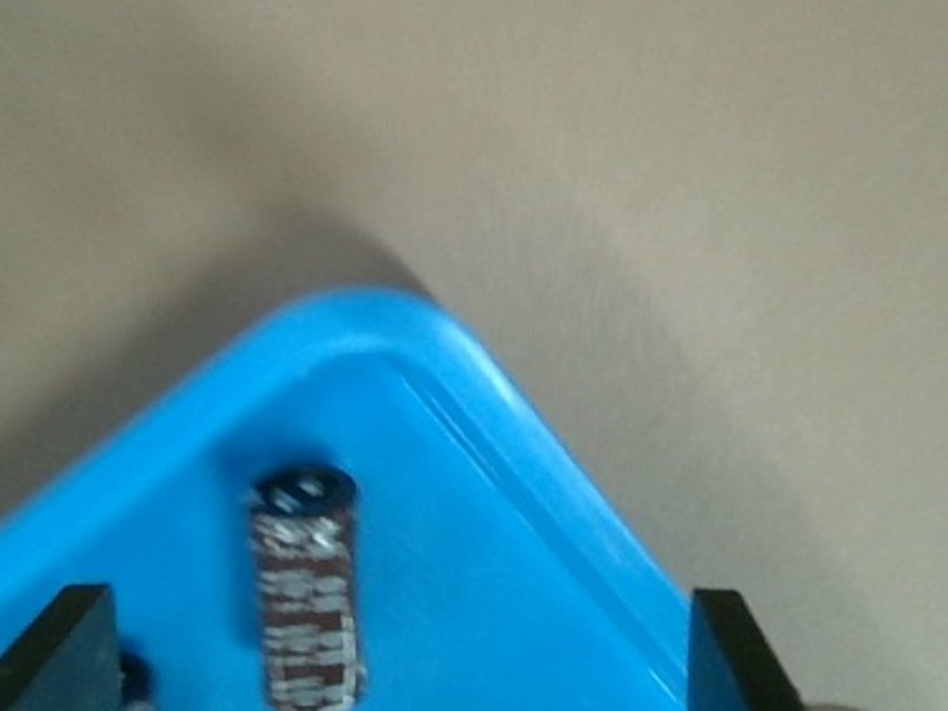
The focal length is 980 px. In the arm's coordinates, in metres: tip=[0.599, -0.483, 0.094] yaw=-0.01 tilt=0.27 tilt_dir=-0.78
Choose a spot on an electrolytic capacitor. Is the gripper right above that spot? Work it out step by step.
Electrolytic capacitor: at (301, 513)
Spot straight below the gripper: (350, 405)
Gap right in the picture ≈ -0.015 m
Gap up in the picture ≈ -0.021 m
Picture right, in the arm's axes = (cos(yaw), sin(yaw)) = (cos(-0.01), sin(-0.01)) = (1.000, -0.010)
Picture up, in the arm's axes = (-sin(yaw), cos(yaw)) = (0.010, 1.000)
Move = gap right * picture right + gap up * picture up = -0.015 * (1.000, -0.010) + (-0.021) * (0.010, 1.000) = (-0.015, -0.021) m
Target = tip + move = (0.599, -0.483) + (-0.015, -0.021) = (0.584, -0.504) m
Distance to move = sqrt((-0.015)^2 + (-0.021)^2) = 0.026 m
Lined up (within 0.02 m)? 0.026 >= 0.02, so no
